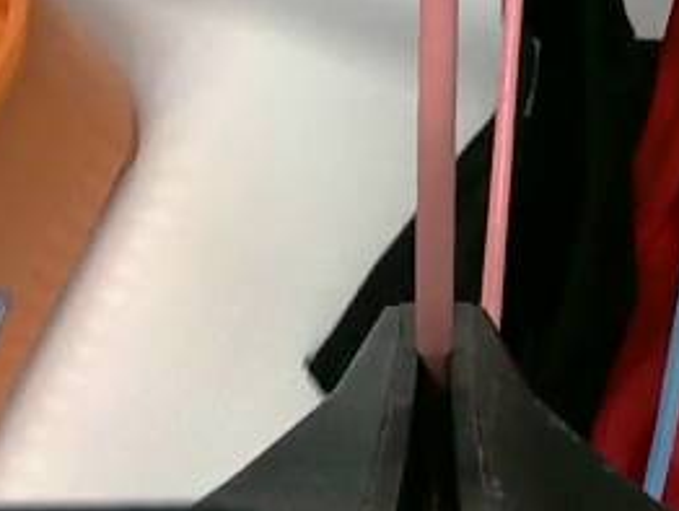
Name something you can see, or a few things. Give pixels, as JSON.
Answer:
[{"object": "pink hanger", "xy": [436, 99]}]

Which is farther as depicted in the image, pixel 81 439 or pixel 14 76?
pixel 81 439

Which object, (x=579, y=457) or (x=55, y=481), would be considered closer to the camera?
(x=579, y=457)

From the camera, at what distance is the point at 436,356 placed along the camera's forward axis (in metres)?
0.128

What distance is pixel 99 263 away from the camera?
610mm

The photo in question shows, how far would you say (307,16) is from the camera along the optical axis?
620 millimetres

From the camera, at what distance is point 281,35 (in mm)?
621

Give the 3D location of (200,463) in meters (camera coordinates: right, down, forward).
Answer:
(-0.073, 0.111, 0.560)

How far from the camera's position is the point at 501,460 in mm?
89

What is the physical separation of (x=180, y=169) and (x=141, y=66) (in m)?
0.077

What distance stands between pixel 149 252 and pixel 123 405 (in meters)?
0.089

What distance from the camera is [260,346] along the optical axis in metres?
0.571

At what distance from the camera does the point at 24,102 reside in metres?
0.482

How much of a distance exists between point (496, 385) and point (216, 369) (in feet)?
1.559

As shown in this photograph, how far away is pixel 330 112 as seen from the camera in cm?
59.9

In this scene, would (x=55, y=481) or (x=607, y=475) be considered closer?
(x=607, y=475)

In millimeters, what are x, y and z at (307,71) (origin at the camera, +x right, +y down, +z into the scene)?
(-19, -111, 610)

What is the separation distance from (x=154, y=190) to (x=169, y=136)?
0.035 meters
